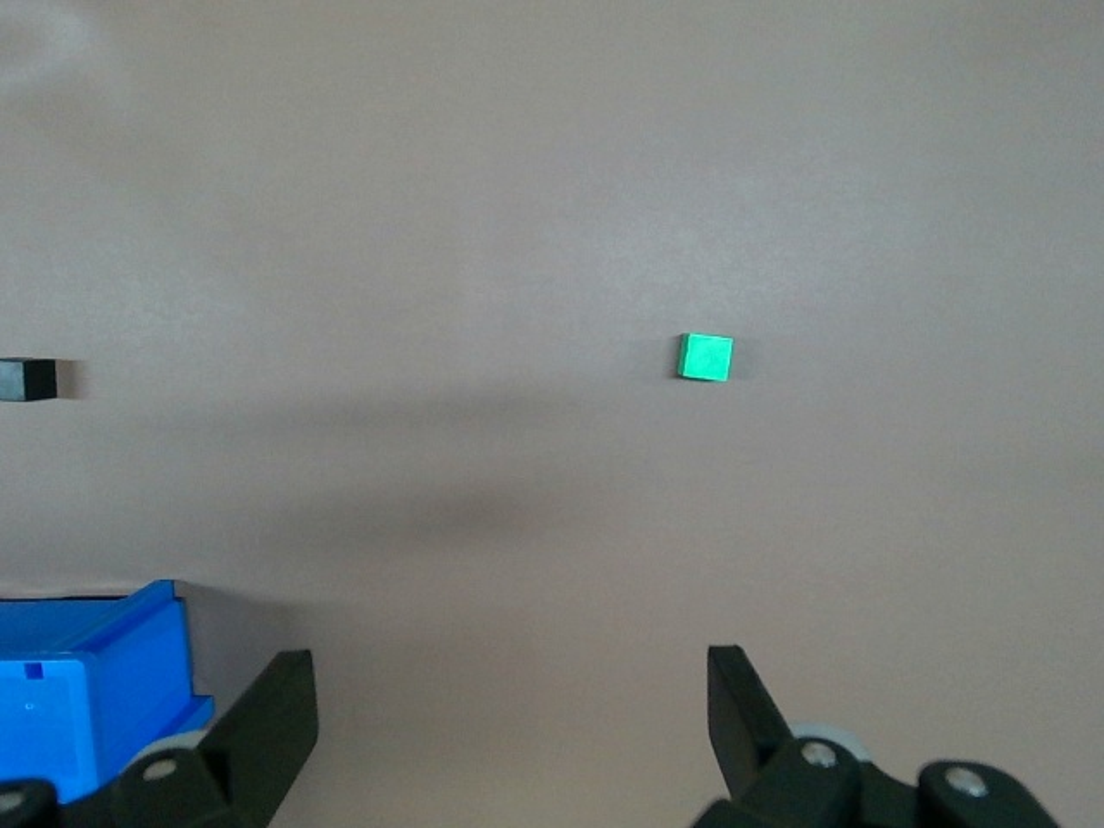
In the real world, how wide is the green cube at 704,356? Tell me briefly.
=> Approximately 0.042 m.
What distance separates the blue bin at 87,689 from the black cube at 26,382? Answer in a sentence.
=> I get 0.270 m.
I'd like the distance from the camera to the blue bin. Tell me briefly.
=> About 0.474 m from the camera.
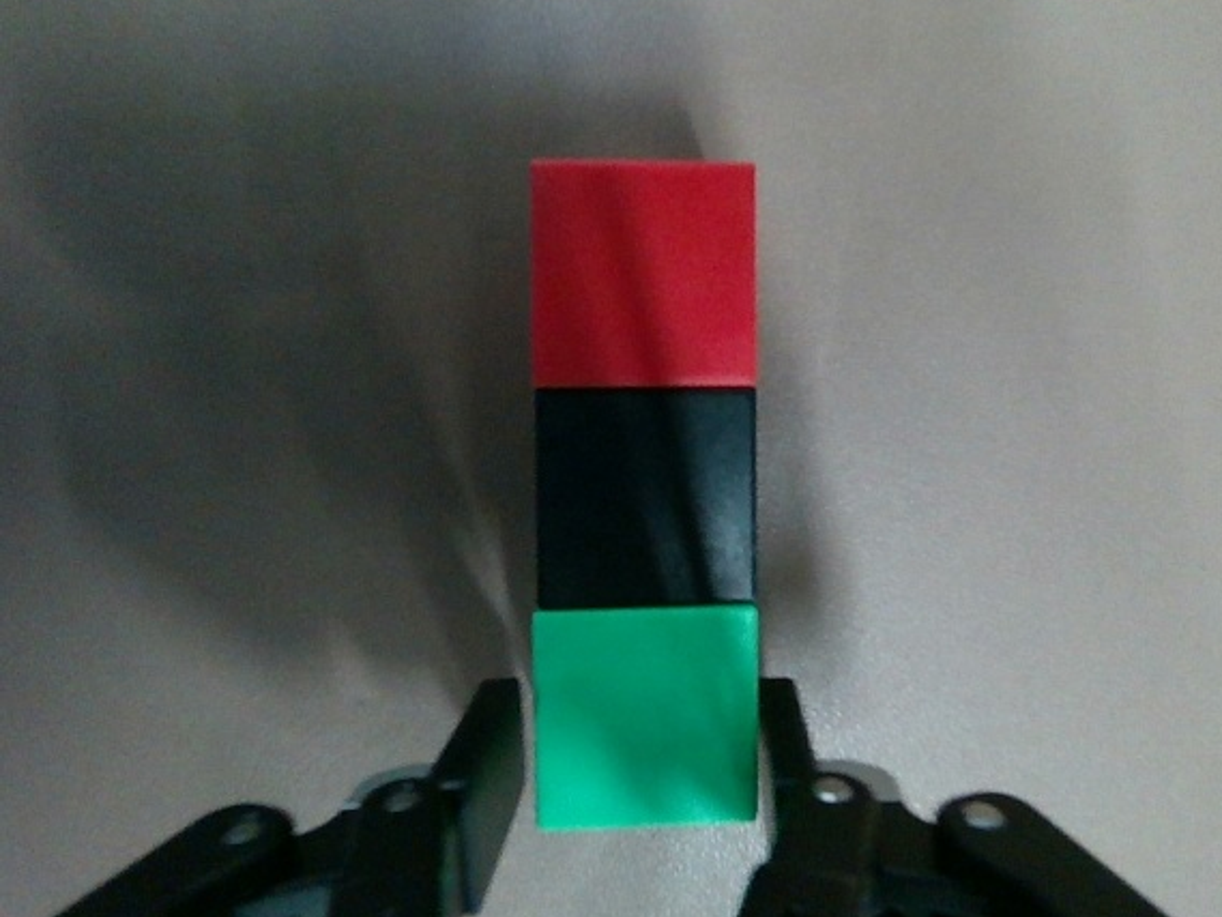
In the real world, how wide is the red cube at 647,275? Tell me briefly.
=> Approximately 0.034 m.
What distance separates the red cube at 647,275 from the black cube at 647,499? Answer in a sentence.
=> I get 0.034 m.
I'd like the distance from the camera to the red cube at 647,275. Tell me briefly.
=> About 0.125 m from the camera.
